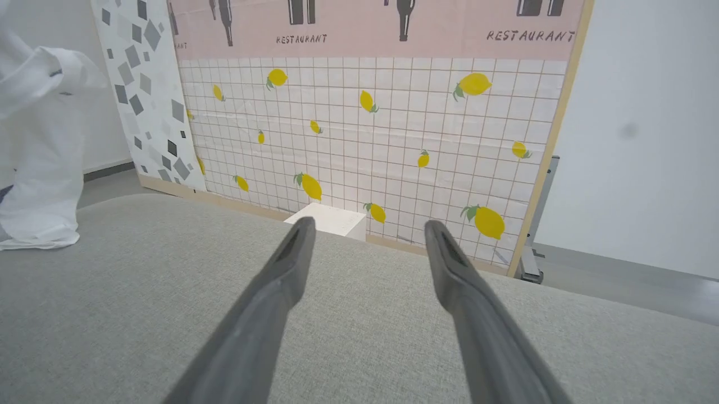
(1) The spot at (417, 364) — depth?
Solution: ~209 mm
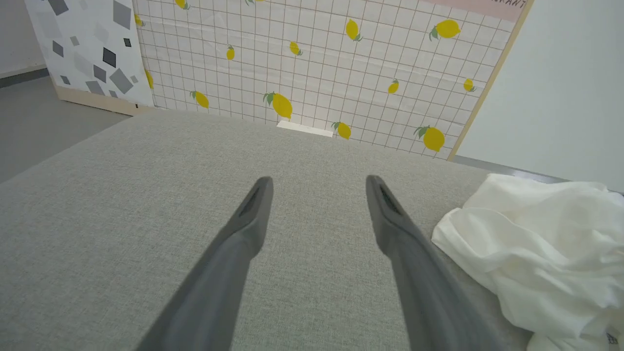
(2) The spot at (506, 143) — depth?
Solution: ~1009 mm
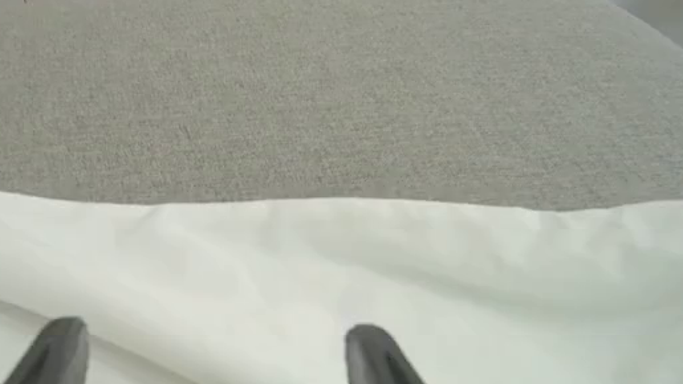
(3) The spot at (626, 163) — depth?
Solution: ~262 mm
